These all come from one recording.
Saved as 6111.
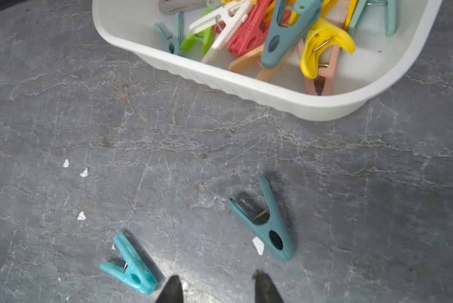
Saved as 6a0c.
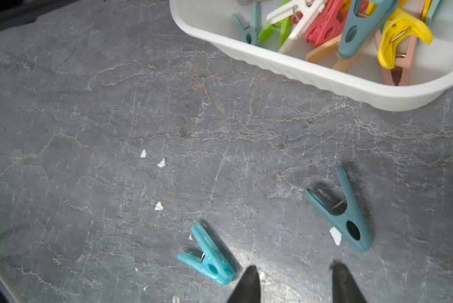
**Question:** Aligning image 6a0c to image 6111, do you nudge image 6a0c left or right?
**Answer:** left

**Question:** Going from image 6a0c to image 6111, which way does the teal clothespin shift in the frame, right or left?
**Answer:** left

